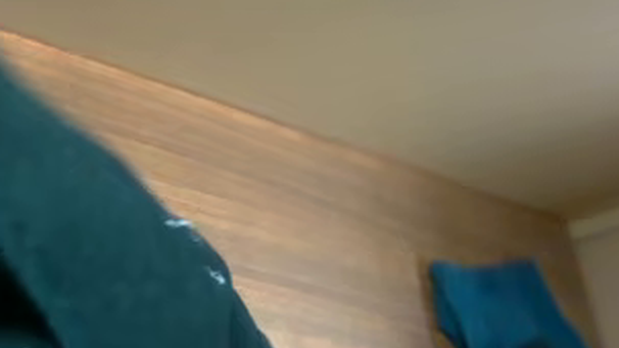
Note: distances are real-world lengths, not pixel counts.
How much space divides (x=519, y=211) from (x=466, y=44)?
44.7 cm

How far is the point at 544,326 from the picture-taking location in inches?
38.19

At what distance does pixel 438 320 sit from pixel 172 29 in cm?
50.8

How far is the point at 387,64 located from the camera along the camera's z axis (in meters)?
0.800

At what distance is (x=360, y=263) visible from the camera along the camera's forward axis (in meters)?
0.875

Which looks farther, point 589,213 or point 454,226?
point 589,213

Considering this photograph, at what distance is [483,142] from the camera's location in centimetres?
96.2

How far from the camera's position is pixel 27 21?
691mm

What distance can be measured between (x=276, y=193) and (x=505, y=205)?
1.478 feet

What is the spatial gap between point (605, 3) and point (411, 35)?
0.631 ft

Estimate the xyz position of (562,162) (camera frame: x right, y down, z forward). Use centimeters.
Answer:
(35.8, -1.7, 102.5)

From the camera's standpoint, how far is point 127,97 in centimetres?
76.8

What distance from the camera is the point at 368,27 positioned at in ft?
2.424

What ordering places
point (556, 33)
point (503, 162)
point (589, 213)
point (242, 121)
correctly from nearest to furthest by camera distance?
point (556, 33), point (242, 121), point (503, 162), point (589, 213)

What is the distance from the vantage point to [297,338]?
76.2 centimetres

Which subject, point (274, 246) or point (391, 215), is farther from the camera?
point (391, 215)

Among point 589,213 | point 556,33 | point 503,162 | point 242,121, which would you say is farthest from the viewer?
point 589,213

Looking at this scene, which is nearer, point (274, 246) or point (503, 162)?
point (274, 246)

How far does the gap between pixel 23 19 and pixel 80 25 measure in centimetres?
6.3

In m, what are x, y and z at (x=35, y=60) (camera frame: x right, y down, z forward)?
(-0.311, -0.129, 0.715)

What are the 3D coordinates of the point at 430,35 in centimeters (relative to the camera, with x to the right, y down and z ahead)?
(12.9, -15.2, 76.0)

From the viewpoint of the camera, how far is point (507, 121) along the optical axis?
3.027ft

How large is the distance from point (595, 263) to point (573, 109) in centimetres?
35.8
